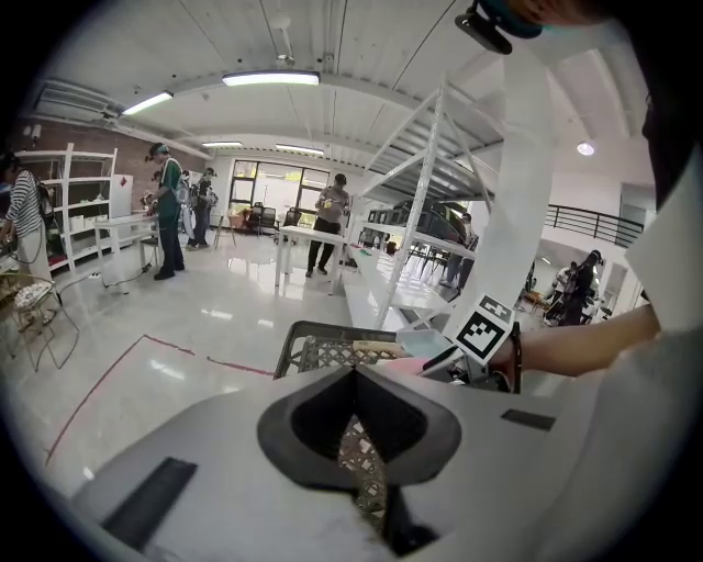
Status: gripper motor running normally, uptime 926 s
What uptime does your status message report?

The reported uptime is 926 s.

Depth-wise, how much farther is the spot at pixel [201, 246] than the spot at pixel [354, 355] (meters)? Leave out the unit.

2.21

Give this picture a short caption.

People working in a bright white room

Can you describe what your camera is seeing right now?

I see a bright workshop-like room with a shiny white floor, where several people stand near white tables and shelves, with black gripper jaws and a plastic basket up close.

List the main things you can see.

People, tables, metal shelves, a basket, ceiling lights, windows, gripper jaws

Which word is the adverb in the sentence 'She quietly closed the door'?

Quietly

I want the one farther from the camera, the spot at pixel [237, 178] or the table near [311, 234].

spot at pixel [237, 178]

